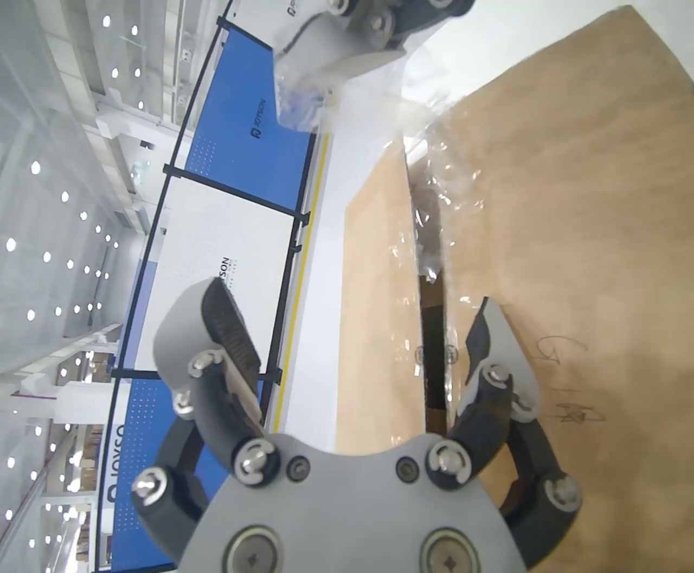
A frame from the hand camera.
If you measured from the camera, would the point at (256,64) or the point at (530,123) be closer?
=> the point at (530,123)
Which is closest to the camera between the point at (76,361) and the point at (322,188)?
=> the point at (322,188)
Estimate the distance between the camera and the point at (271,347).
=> 2.28 metres
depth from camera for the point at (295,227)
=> 2.43 metres
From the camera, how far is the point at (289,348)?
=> 2.20 metres
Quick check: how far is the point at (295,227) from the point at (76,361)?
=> 8.25 metres
